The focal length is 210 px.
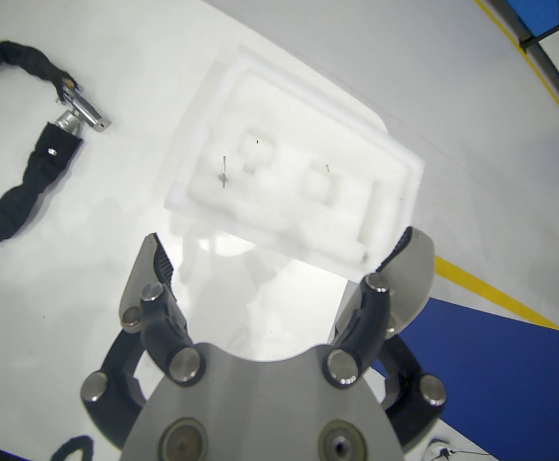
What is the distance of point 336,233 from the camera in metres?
0.26

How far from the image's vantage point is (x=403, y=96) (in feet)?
4.12

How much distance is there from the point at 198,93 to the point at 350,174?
8.69 inches

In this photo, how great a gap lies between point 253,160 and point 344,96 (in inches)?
8.00

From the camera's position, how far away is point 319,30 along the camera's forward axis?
1.11 m

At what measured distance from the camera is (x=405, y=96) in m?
1.26

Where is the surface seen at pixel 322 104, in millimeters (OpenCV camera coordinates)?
(66, -148, 257)

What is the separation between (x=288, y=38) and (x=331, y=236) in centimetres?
126.2

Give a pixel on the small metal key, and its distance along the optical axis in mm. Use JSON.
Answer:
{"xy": [223, 175], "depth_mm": 225}

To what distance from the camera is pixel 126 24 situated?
0.771 feet

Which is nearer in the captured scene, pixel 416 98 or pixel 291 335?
pixel 291 335

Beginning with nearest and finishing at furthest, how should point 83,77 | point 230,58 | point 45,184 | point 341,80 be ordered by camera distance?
point 45,184
point 83,77
point 230,58
point 341,80

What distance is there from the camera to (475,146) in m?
1.45

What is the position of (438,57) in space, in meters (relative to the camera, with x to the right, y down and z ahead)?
(1.257, -1.225, 1.392)

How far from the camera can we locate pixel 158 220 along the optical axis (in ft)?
0.78

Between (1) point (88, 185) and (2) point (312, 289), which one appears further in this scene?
(2) point (312, 289)

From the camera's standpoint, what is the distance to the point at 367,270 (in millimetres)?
266

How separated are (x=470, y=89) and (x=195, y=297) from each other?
2.41 m
